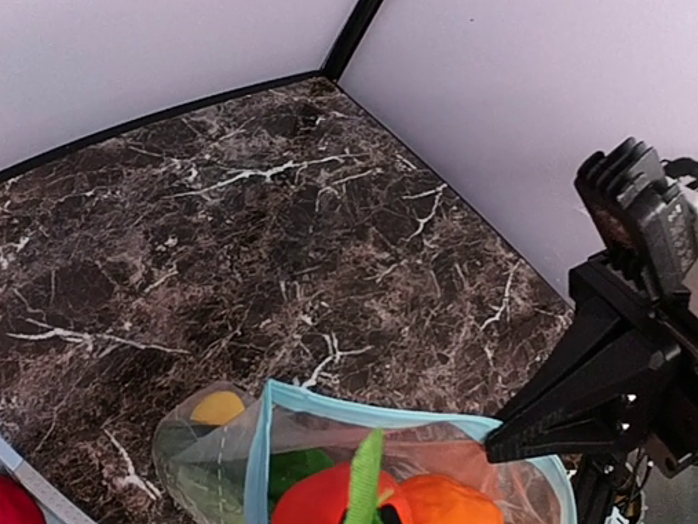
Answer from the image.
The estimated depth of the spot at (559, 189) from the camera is 72.4 cm.
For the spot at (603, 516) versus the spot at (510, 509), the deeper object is the spot at (603, 516).
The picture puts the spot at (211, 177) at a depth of 54.8 cm.
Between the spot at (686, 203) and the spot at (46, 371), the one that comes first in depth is the spot at (686, 203).
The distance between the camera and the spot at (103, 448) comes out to 32.5 cm.
